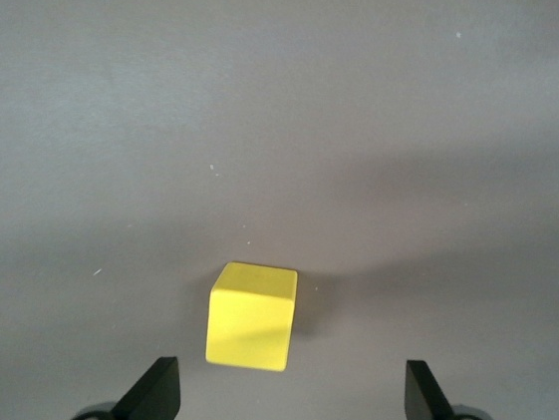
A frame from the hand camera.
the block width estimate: 50 mm
